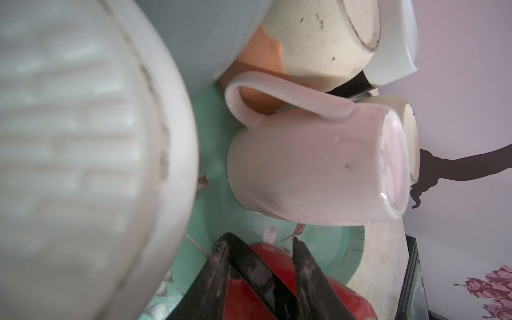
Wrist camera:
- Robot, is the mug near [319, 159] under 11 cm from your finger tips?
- yes
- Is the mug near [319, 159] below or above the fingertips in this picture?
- above
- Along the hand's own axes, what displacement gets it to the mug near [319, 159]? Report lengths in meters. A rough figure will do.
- 0.03 m right; 0.04 m up; 0.02 m forward
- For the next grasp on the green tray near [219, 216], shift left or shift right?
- left
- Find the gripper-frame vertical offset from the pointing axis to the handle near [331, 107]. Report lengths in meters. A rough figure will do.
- 0.07 m up
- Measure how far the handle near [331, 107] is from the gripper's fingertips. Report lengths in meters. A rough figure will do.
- roughly 0.08 m
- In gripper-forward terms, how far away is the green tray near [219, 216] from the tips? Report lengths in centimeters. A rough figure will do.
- roughly 4 cm
